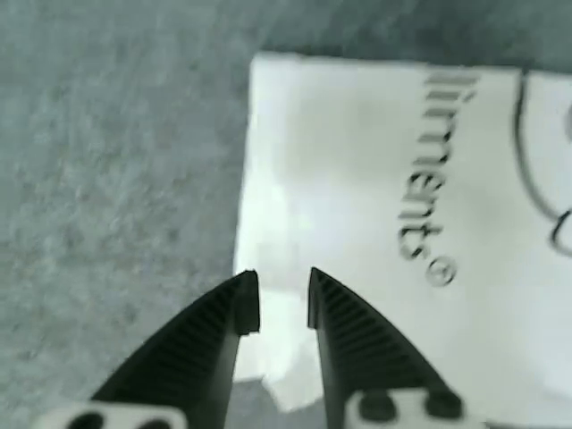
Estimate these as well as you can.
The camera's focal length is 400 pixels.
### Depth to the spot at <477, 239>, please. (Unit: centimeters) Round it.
Approx. 18 cm

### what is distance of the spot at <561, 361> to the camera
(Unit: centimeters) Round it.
Approx. 19 cm

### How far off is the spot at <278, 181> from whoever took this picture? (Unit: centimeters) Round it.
Approx. 17 cm

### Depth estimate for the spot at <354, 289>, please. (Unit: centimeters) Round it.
Approx. 19 cm

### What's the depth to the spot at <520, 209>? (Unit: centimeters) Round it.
Approx. 18 cm

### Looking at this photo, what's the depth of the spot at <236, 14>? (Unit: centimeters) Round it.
Approx. 16 cm

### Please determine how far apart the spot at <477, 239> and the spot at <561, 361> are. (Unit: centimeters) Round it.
Approx. 7 cm

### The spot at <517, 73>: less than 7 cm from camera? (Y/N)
N

